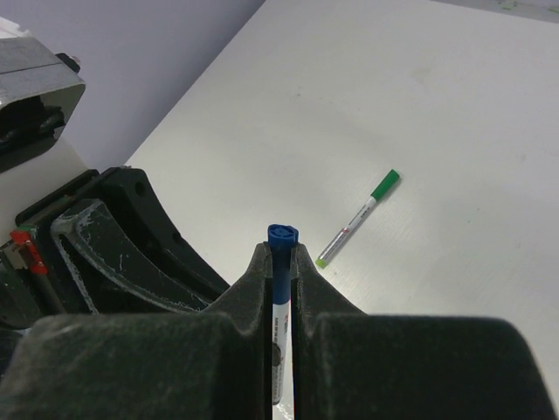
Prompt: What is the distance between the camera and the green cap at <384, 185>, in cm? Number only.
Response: 39.5

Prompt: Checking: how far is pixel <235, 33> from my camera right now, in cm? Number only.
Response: 68.4

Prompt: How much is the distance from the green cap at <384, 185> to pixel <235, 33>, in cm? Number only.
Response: 48.7

